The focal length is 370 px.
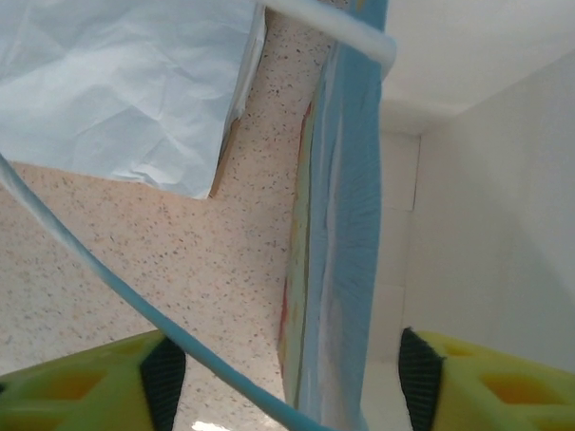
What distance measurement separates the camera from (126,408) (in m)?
0.064

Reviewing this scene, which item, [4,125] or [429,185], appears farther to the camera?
[429,185]

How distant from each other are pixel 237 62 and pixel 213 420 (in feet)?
0.972

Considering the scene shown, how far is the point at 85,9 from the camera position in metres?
0.263

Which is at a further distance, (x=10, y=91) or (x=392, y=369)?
(x=392, y=369)

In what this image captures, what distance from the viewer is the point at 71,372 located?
7.0 centimetres

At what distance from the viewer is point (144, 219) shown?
0.322 metres

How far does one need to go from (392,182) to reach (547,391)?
286mm

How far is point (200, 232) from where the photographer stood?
12.80 inches

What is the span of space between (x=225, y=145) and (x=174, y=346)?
0.205 meters

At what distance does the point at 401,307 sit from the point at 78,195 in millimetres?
303

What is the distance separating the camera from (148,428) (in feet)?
0.240

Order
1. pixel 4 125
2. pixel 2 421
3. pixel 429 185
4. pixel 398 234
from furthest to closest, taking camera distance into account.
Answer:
pixel 398 234 → pixel 429 185 → pixel 4 125 → pixel 2 421

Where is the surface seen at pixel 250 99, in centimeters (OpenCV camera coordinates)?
(-3.3, -10.5, 33.1)

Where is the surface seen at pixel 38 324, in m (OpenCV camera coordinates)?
(-0.213, 0.093, 0.314)

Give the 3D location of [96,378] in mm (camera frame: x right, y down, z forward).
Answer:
(-36, 31, 70)

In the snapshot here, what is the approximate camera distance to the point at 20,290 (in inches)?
12.35

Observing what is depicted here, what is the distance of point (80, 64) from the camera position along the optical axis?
261 millimetres

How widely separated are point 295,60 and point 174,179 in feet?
0.534

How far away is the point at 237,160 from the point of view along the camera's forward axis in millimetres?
329

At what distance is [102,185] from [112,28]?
128mm

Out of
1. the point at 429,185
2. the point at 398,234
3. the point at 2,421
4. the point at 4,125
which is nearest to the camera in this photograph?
the point at 2,421

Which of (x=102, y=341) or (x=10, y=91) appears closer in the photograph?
(x=10, y=91)
